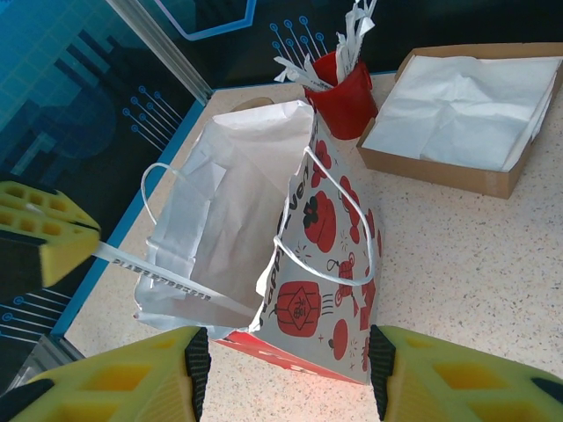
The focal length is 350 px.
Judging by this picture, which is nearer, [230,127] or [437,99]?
[230,127]

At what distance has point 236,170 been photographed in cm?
39.6

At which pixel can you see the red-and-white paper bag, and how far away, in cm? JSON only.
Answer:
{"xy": [328, 264], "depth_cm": 29.2}

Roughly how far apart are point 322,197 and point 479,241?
251 mm

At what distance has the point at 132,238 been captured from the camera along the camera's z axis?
78.7 centimetres

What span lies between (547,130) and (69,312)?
96.0 centimetres

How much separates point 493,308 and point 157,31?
0.90 m

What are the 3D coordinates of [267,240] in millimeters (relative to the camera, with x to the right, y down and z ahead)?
(-19, 33, 441)

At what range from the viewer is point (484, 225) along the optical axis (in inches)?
16.77

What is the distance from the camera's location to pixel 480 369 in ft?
0.22

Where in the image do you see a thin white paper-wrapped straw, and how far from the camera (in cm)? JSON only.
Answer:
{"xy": [167, 280], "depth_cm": 27.7}

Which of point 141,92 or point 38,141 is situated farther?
point 141,92

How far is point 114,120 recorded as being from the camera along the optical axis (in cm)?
82.4

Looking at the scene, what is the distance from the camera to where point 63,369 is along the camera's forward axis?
6.8 cm

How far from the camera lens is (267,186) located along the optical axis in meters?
0.44

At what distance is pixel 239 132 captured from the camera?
14.41 inches

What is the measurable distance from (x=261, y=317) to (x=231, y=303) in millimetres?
106

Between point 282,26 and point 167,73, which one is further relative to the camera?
point 167,73

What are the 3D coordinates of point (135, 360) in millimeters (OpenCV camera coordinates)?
(-31, 31, 72)
